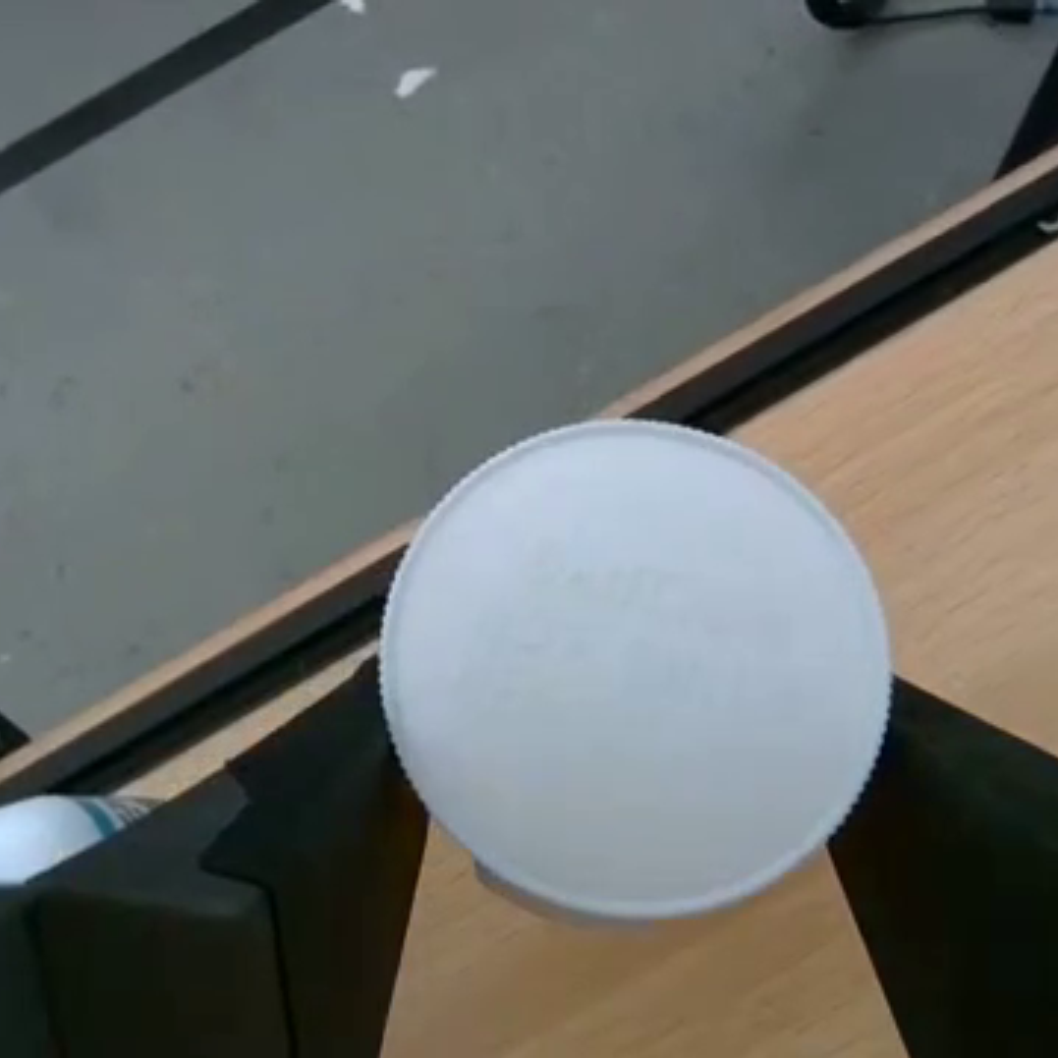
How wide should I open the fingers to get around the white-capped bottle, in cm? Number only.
4.4
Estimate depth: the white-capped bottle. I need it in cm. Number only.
8.1
